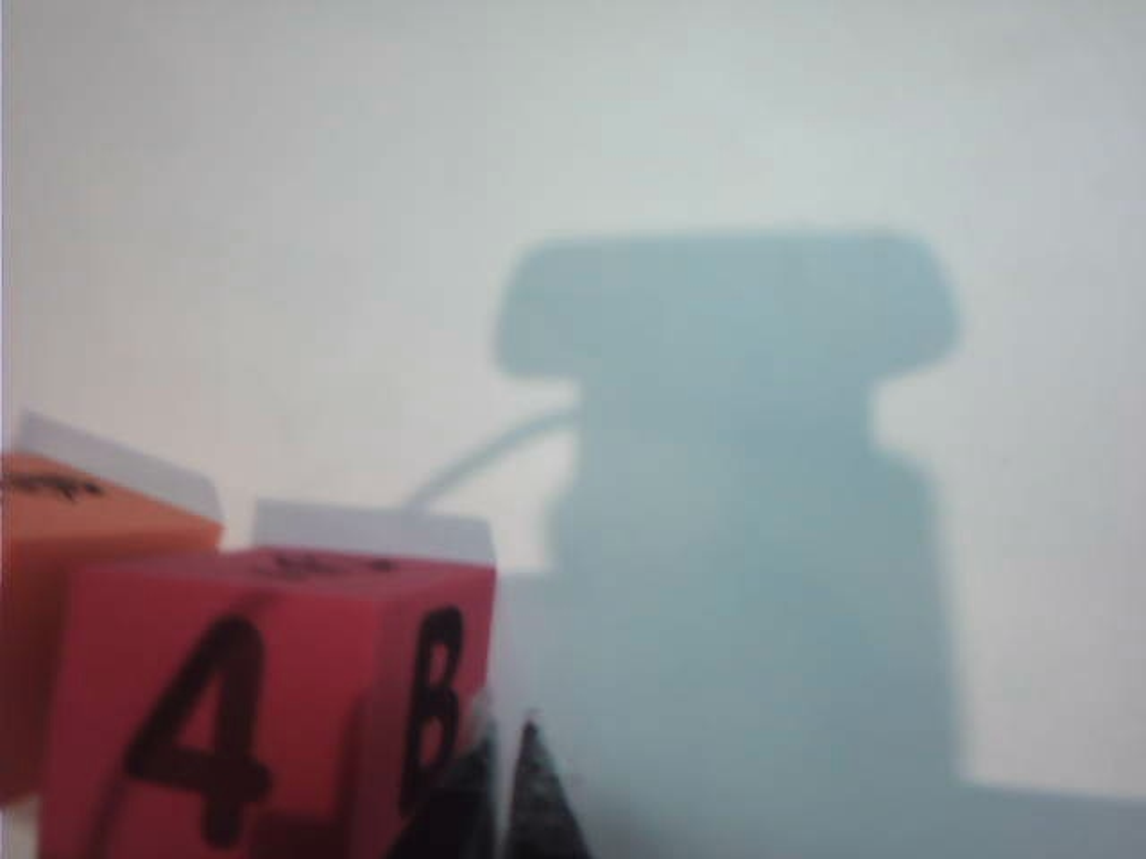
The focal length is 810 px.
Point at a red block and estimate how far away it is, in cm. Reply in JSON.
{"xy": [264, 702], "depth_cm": 10.9}
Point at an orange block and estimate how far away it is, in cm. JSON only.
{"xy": [68, 518], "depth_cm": 14.0}
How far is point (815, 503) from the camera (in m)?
0.144
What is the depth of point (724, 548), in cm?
14.7
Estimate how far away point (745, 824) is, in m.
0.142
